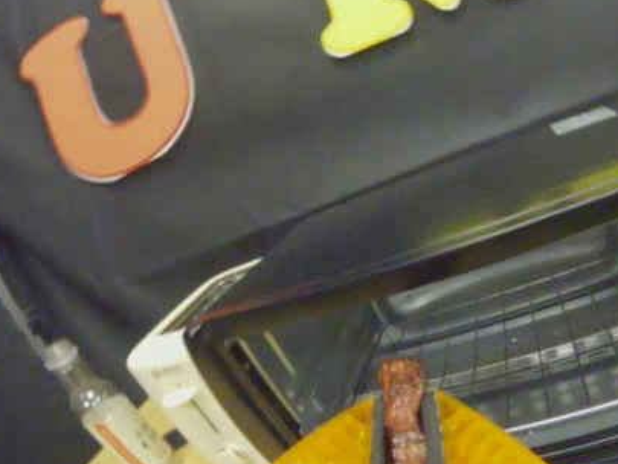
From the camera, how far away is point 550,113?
479 millimetres

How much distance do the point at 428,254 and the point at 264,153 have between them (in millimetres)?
419

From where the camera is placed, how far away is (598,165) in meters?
0.204

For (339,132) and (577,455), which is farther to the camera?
(339,132)

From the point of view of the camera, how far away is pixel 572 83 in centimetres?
46.3

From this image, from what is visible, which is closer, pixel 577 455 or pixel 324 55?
pixel 577 455

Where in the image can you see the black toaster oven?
(489, 208)

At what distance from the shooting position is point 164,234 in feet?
2.128

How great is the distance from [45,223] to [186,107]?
32.8cm

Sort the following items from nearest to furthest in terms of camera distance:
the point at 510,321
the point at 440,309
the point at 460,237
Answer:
1. the point at 460,237
2. the point at 510,321
3. the point at 440,309

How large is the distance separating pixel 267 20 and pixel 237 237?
311mm

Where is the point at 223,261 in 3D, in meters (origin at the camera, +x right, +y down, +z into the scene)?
(-0.112, 0.044, 0.632)

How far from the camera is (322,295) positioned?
0.228m

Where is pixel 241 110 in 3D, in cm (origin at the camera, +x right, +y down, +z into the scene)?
(-8.6, -16.8, 58.5)

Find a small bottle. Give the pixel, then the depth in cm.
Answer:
(113,420), 40.4 cm

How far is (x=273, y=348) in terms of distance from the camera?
0.283 m

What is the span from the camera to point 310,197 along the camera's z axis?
22.98 inches

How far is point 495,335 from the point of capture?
1.240ft

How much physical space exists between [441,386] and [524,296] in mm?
127

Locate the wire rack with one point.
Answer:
(556, 339)
